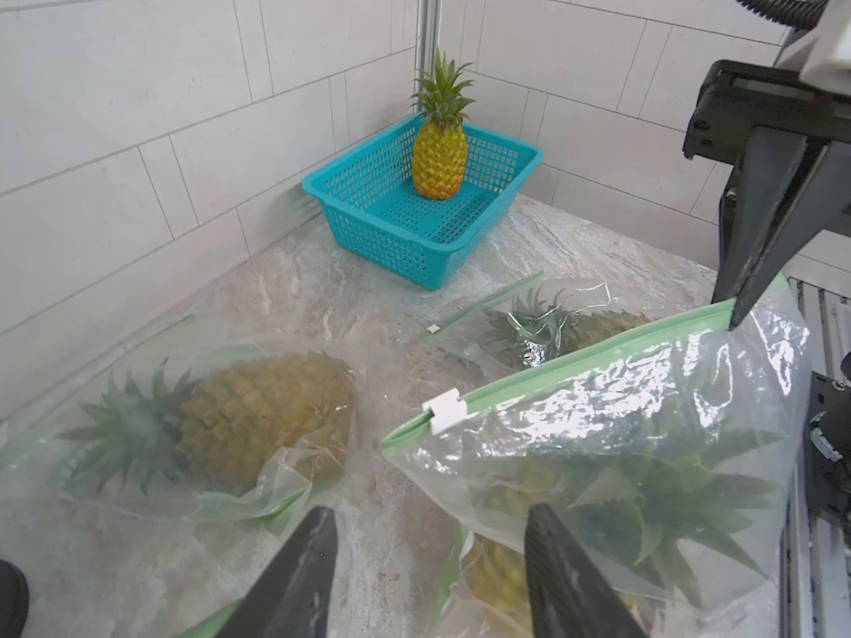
Question: Should you shift left or right to be lined up with the bag near x=649, y=433?
Answer: right

Question: How far is it, along the gripper's heading, from the fingertips to the bag near x=649, y=433?
Answer: 3.0 in

